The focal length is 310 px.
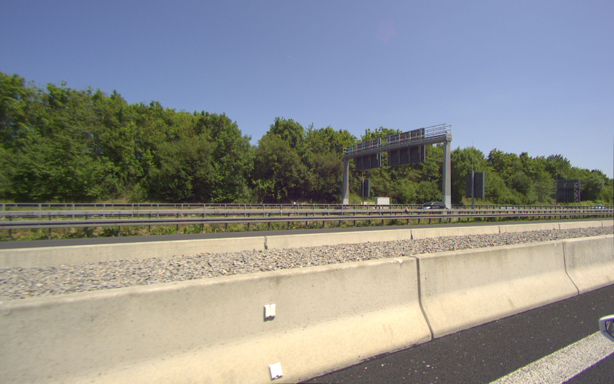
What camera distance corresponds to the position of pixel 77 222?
1437 centimetres

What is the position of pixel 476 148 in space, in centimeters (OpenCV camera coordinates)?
(3850, -1006, 7279)

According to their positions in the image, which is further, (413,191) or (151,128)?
(413,191)

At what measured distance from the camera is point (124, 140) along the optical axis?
34.6 meters

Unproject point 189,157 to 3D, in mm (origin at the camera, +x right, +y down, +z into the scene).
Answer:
(-14043, -4082, 36864)

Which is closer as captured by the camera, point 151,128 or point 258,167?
point 151,128

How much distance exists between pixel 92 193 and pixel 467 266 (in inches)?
1472

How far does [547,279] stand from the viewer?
4908 millimetres

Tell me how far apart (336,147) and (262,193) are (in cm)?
1606

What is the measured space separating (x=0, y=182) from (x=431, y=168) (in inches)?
2365

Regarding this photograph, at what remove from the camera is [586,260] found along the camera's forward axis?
19.0 feet

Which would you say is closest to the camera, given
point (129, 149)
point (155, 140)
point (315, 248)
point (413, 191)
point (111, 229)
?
point (315, 248)

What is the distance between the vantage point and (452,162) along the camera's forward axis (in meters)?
59.7

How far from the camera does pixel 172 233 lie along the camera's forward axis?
1470cm

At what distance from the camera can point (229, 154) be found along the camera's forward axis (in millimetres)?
40477

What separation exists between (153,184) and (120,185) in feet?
11.1

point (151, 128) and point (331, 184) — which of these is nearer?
point (151, 128)

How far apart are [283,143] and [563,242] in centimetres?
3833

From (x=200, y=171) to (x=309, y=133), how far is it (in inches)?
778

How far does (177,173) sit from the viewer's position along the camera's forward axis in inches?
1420

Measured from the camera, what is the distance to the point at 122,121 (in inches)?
1421

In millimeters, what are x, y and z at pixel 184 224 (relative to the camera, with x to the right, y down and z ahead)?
(-7174, 1669, 18133)

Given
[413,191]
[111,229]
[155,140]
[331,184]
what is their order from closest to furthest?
[111,229] < [155,140] < [331,184] < [413,191]
